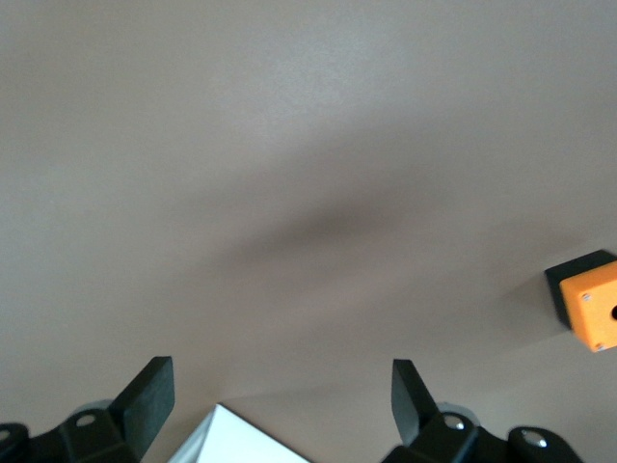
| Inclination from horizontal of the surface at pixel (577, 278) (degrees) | 84 degrees |
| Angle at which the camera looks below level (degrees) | 72 degrees |
